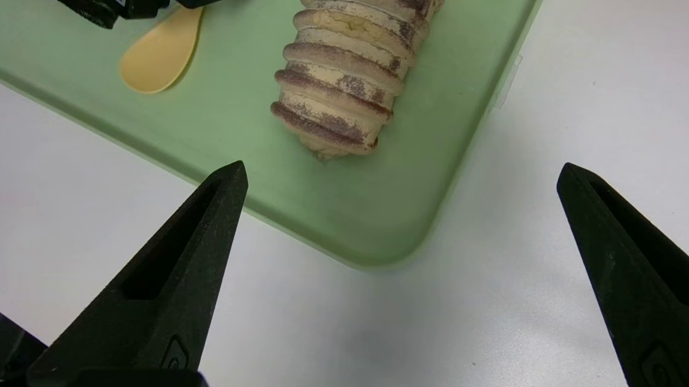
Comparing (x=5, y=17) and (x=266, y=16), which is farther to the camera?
(x=5, y=17)

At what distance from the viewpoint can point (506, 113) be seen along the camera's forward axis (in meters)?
0.212

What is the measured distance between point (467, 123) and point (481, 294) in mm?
90

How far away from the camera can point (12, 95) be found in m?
0.297

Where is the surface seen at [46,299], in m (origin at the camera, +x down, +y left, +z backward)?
(0.070, 0.195, -0.276)

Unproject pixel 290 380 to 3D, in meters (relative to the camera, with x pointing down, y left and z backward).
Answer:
(0.105, 0.030, -0.230)

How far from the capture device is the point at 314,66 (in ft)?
0.641

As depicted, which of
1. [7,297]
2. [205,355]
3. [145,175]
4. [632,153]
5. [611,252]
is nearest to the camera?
[611,252]

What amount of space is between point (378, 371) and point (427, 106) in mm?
146

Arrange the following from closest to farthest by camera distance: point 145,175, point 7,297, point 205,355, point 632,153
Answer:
point 632,153 < point 205,355 < point 145,175 < point 7,297

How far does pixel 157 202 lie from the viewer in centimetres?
26.1

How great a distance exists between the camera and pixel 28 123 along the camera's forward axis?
29.1cm

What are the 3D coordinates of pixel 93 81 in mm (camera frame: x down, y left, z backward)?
(-75, 166, -279)

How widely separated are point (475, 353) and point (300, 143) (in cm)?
14.8

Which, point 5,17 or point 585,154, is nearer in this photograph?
point 585,154

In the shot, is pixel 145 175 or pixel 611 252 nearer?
pixel 611 252

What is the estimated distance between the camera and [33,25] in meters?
0.295

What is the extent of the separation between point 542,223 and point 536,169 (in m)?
0.028

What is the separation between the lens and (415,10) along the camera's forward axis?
194 mm

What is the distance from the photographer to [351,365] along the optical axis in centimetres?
22.2

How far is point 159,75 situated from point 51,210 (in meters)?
0.119

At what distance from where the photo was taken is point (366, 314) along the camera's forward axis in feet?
0.729

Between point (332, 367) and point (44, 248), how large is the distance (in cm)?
20.9
